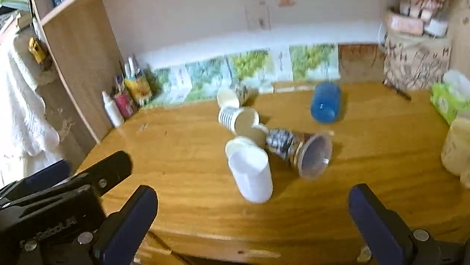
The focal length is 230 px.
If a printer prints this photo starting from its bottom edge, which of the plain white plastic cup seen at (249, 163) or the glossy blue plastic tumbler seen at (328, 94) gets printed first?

The plain white plastic cup

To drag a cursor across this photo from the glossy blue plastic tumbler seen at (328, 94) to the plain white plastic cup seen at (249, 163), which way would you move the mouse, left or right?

Left

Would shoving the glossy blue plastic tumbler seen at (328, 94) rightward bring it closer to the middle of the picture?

No

